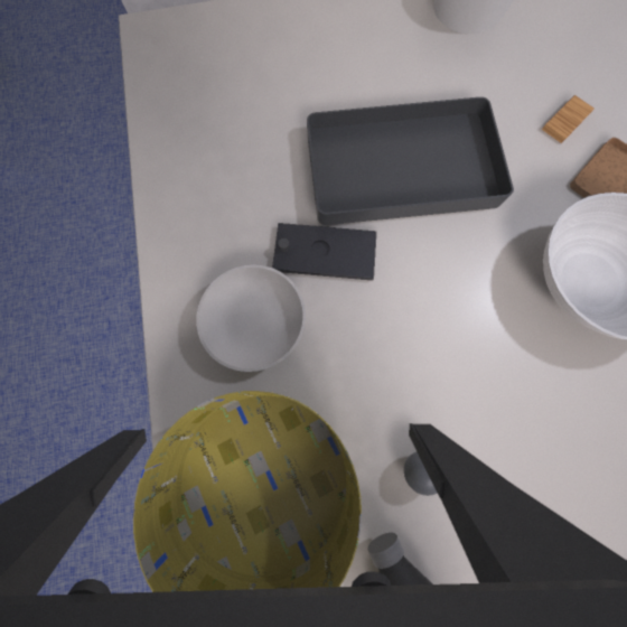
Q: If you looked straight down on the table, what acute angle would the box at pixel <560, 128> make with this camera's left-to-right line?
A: Approx. 46°
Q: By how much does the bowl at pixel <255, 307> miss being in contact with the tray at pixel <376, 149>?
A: Approx. 0.08 m
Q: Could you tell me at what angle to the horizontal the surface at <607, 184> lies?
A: Approx. 0°
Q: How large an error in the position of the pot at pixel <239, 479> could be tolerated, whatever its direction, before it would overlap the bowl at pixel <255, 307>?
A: Approx. 0.02 m
